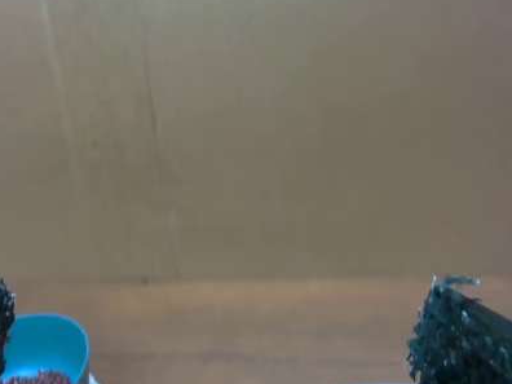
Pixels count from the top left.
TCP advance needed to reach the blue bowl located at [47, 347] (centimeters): 24.8
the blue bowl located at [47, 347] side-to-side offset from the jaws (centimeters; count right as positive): -18.8
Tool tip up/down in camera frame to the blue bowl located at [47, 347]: down
